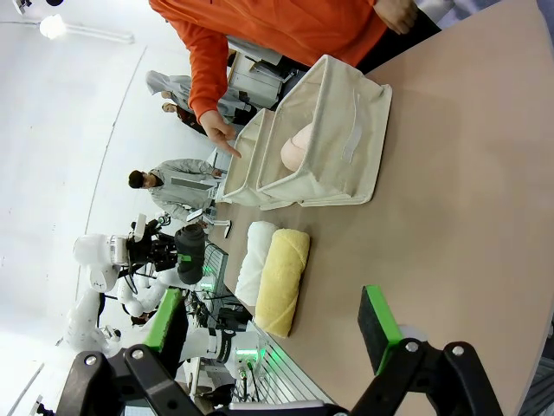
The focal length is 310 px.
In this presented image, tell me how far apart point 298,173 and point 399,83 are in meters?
0.241

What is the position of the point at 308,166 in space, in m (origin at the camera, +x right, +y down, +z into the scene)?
(0.044, -0.067, 0.446)

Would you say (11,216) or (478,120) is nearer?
(478,120)

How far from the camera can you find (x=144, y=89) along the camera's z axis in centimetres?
453.2

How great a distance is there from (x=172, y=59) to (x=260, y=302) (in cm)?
526.1

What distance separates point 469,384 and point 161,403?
93mm

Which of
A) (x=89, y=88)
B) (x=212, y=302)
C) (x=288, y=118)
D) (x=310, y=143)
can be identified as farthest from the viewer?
(x=89, y=88)

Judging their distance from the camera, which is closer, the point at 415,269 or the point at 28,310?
the point at 415,269

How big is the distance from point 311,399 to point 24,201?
16.529 feet

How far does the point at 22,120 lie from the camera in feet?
12.198

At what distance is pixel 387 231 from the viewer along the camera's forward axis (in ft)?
1.419

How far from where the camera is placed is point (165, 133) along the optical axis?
464.9 cm

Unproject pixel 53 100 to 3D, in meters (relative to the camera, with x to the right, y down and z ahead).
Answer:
(-3.629, -1.835, 3.931)

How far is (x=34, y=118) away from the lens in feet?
12.481

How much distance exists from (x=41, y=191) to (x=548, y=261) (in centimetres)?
531.5

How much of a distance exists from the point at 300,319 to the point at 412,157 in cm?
37.2

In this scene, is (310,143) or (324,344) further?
(324,344)

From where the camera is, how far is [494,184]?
0.915ft

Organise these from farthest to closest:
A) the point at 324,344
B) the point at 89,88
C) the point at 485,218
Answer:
the point at 89,88
the point at 324,344
the point at 485,218

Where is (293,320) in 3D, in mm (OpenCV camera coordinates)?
(33, 218, 622)

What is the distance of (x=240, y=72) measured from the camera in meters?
4.084

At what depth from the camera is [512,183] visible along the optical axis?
258 mm

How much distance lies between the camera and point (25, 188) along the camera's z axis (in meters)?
3.741
